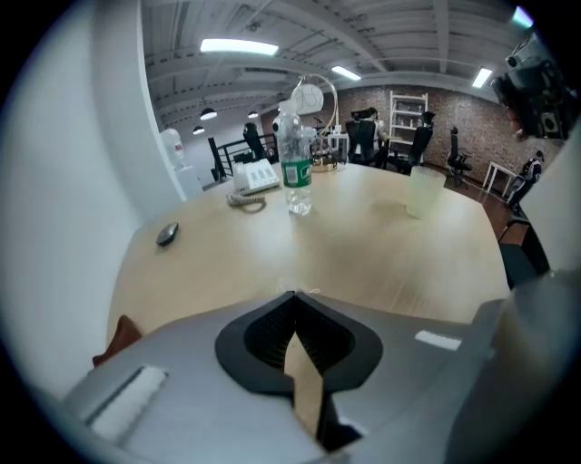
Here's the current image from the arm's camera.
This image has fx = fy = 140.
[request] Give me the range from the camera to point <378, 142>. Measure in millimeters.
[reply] approx. 1968 millimeters
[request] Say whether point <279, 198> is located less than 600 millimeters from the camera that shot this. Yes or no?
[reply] yes
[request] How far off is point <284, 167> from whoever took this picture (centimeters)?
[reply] approx. 26.4 centimeters
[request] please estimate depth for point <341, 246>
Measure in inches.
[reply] approx. 8.9 inches
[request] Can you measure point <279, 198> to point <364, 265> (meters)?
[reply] approx. 0.298 meters
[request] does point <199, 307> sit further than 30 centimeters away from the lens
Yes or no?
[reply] no
